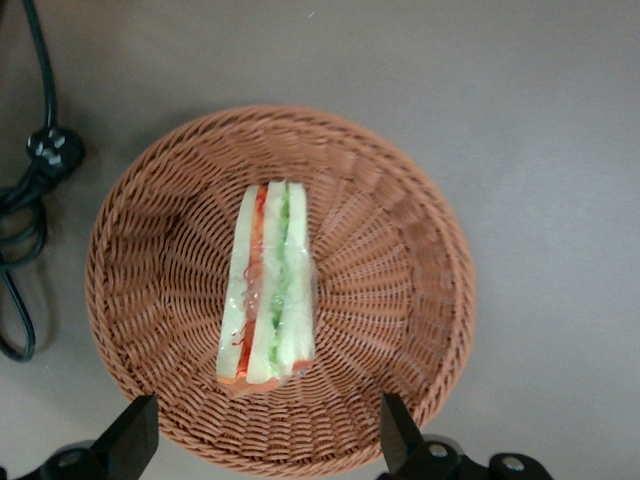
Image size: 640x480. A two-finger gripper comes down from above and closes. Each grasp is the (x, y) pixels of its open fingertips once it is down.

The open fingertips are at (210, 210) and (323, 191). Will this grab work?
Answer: No

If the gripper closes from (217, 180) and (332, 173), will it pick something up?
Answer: No

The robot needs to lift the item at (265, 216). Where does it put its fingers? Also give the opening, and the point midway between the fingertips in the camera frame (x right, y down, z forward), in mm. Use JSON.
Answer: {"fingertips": [[198, 344], [334, 327]], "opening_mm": 86, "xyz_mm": [-35, 55, 236]}

